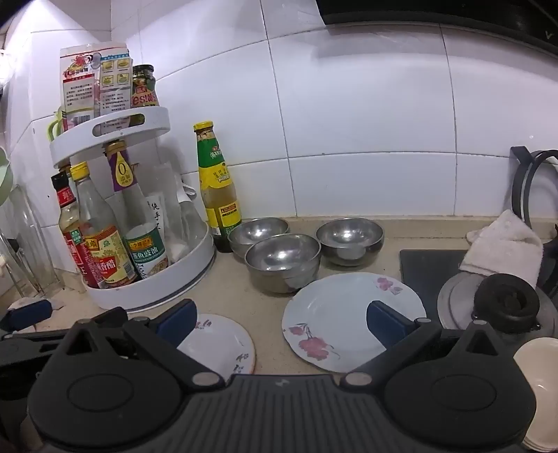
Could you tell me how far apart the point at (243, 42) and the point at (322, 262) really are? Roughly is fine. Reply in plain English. Somewhere around 46 cm.
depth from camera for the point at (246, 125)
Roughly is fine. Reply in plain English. Somewhere near 49 cm.
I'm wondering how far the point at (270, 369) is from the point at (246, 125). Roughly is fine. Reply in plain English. That's roughly 44 cm.
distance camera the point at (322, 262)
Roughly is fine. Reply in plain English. That's 45 cm.
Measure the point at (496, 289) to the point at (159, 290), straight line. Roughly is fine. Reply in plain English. They're about 50 cm apart.
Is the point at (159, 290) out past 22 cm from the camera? Yes.
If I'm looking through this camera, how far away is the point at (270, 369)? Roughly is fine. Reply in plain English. The depth is 27 cm.
